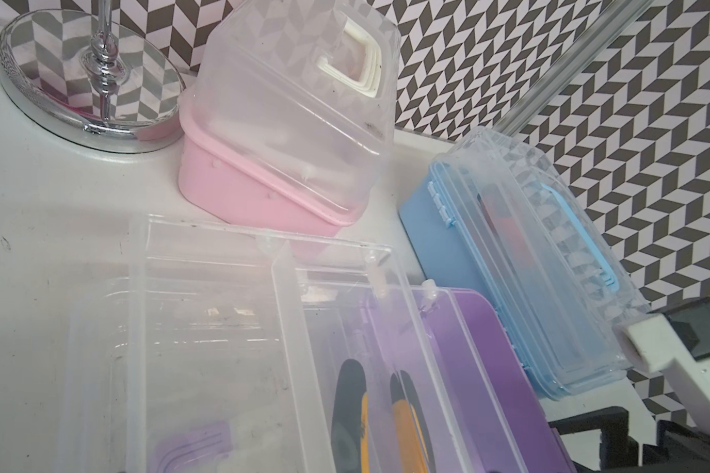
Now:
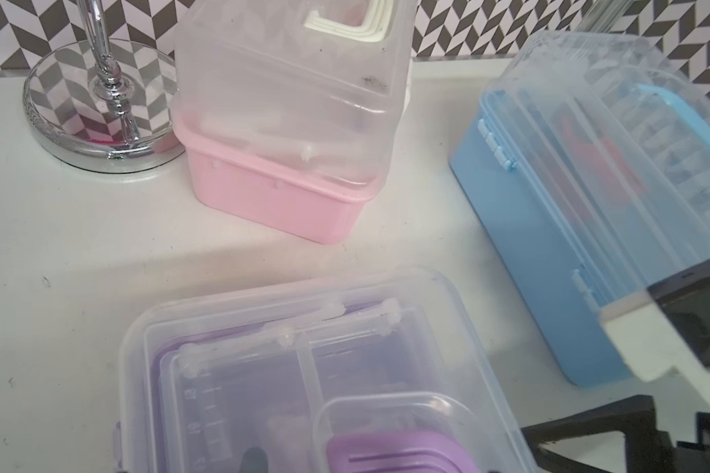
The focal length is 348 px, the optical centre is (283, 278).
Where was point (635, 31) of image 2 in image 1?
[525, 145]
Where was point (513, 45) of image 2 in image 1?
[444, 131]
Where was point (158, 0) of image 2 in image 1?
out of view
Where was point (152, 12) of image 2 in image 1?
[149, 8]
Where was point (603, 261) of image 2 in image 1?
[513, 309]
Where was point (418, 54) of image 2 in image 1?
hidden
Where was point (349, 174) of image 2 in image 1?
[335, 200]
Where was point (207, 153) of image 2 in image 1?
[212, 151]
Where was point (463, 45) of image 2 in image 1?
[409, 120]
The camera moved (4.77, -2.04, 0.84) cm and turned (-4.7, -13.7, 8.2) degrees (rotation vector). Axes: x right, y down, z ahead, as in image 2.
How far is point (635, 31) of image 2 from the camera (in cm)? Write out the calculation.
Match in image 1: (525, 145)
Lens distortion: small, but non-square pixels can throw off triangulation
Estimated depth ≈ 52.5 cm
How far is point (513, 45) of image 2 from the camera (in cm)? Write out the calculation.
Match in image 1: (444, 131)
Lens distortion: small, but non-square pixels can throw off triangulation
Estimated depth ≈ 53.9 cm
